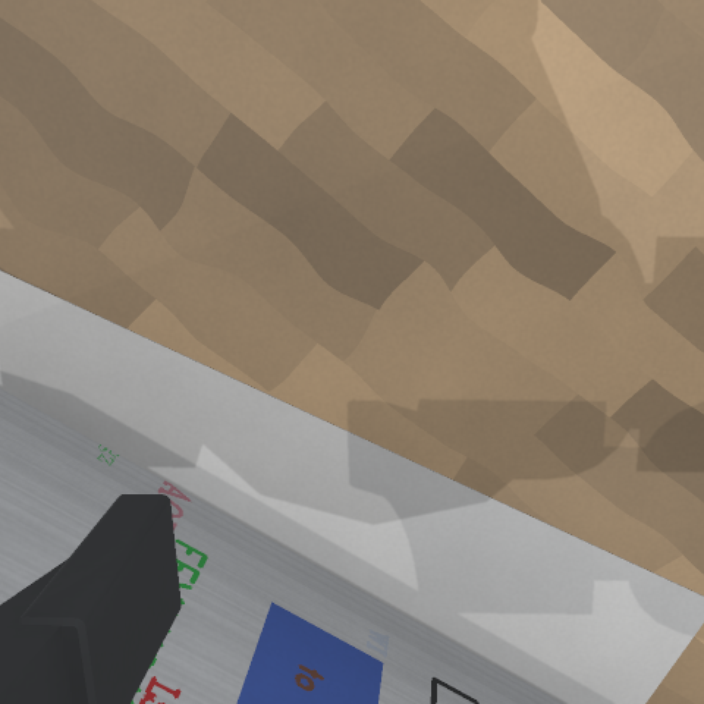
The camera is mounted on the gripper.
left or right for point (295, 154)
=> Left
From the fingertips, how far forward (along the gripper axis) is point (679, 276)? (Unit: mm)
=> 45 mm
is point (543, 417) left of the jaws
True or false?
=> False
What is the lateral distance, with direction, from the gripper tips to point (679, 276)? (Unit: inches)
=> 1.4 in to the right
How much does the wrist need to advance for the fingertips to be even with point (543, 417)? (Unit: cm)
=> 4.6 cm
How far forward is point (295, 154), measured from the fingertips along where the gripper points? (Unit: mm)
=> 45 mm
